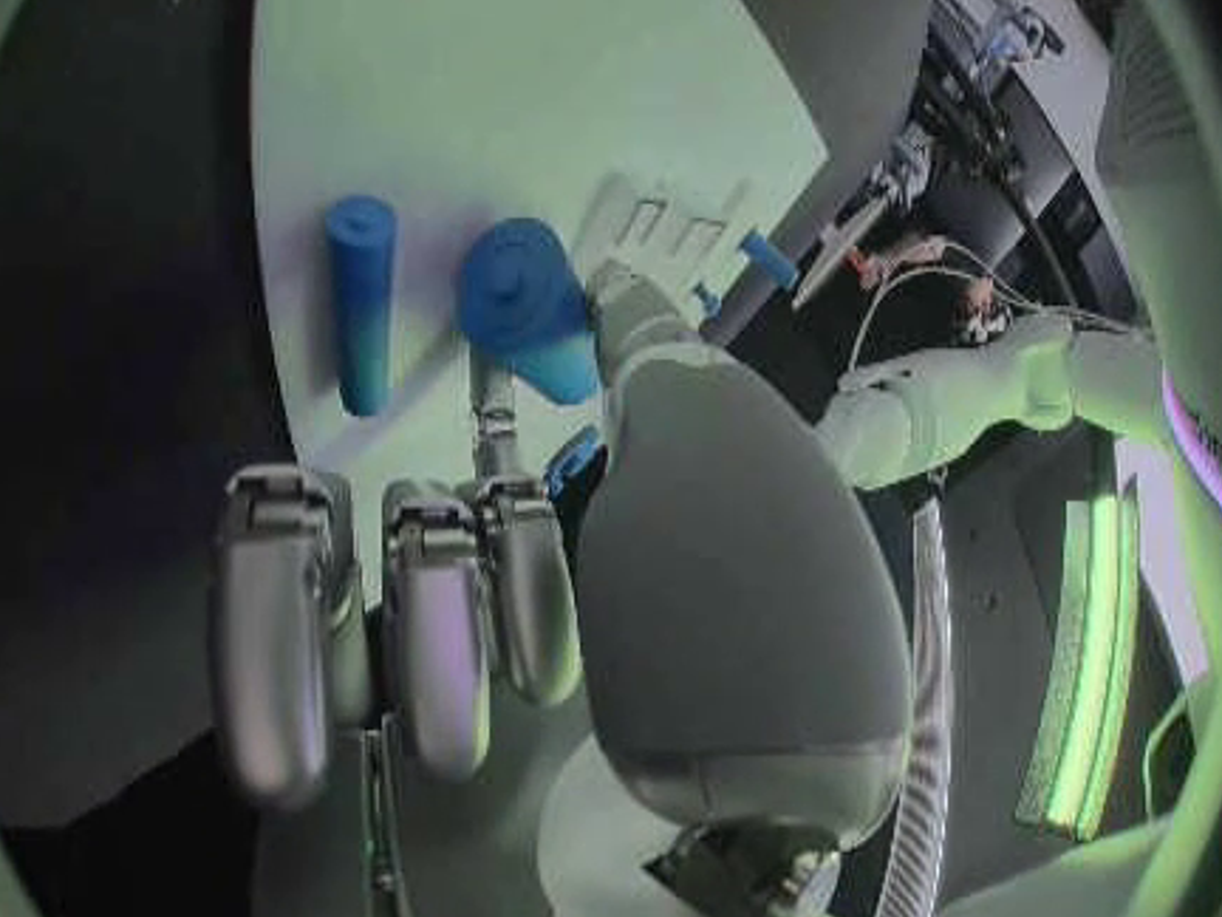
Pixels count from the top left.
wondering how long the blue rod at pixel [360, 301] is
~4.8 centimeters.
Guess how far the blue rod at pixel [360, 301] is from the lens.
~7.1 centimeters.
